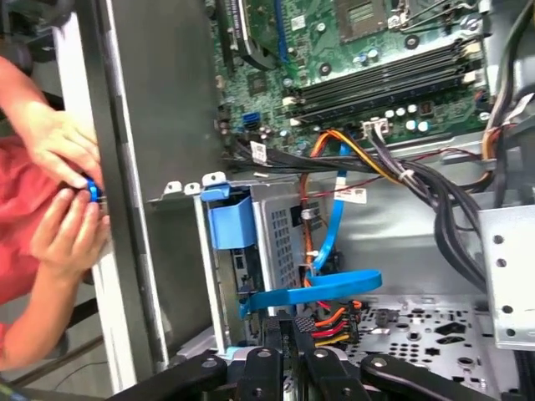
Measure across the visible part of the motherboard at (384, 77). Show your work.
Actual size ≈ 24.9 cm
Endpoints: (216, 77), (485, 77)
Size in pixels = 485 - 216 = 269 px
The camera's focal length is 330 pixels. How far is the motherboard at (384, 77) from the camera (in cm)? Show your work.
Distance from the camera = focal length · actual size / size in pixels = 330 · 24.9 / 269 = 30.5 cm
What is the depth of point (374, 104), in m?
0.280
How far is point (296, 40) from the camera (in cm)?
31.9
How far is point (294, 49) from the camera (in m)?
0.314
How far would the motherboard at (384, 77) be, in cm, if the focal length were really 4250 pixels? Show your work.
Distance from the camera = focal length · actual size / size in pixels = 4250 · 24.9 / 269 = 393.4 cm
